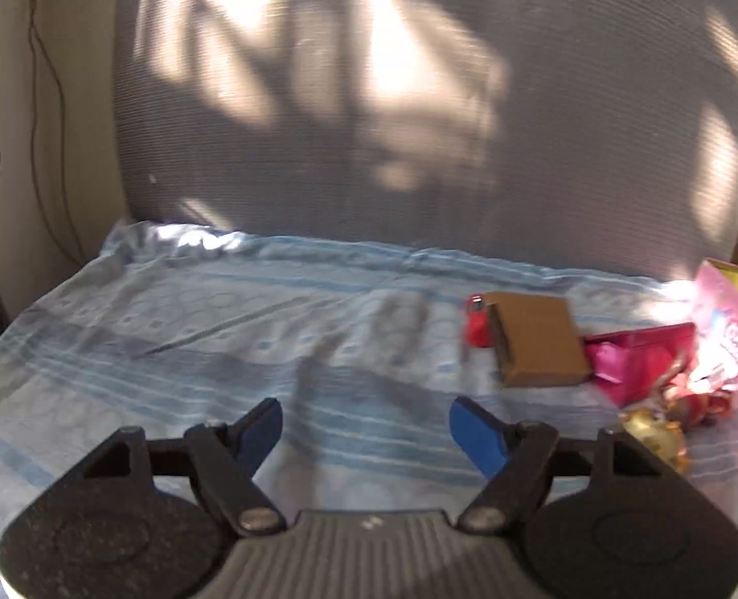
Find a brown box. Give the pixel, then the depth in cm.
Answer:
(540, 343), 24.0 cm

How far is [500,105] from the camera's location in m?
0.311

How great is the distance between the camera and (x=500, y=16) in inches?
10.34

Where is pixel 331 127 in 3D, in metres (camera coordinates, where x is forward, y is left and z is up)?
(0.346, 0.036, 0.169)

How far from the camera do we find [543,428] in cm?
9.2

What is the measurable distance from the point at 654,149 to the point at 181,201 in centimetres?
53.7

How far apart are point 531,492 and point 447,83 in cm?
34.5

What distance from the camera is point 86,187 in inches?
15.38

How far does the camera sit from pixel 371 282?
357 mm

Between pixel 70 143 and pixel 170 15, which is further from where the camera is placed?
pixel 70 143

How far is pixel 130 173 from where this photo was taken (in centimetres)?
38.7

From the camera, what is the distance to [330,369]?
24.2 cm

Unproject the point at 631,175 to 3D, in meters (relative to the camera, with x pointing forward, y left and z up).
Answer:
(0.316, -0.275, 0.133)

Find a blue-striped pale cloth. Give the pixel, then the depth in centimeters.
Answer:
[208, 333], 27.8 centimeters

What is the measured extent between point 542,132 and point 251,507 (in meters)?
0.376

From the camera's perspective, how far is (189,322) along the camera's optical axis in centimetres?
28.9

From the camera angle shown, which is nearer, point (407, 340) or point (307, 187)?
point (407, 340)

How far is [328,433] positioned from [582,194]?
1.098 feet

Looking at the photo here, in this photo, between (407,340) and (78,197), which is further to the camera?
(78,197)
